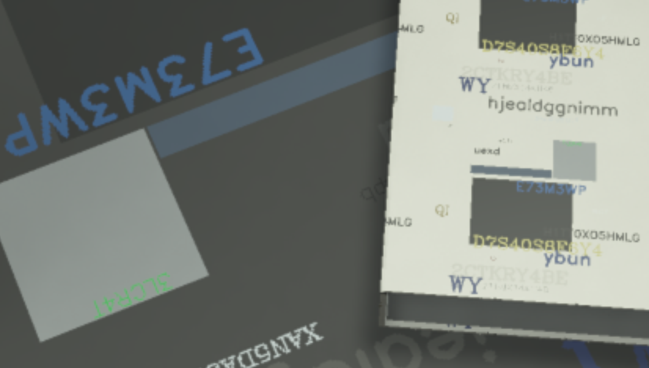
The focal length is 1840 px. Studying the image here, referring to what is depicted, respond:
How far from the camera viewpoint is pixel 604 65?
602 mm

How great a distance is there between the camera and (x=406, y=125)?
593mm

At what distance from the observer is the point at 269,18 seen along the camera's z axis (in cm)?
64.5

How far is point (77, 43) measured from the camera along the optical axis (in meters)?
0.641

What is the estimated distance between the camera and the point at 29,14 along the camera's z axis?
64.6 cm
